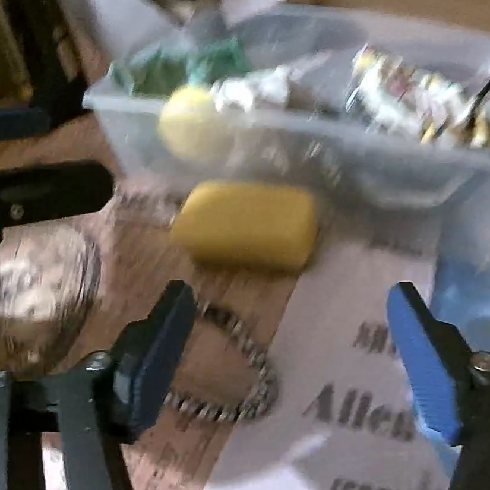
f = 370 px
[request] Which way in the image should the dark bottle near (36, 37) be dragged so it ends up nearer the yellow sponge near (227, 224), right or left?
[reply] Right.
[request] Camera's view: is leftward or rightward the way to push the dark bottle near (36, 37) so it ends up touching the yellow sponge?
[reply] Rightward.
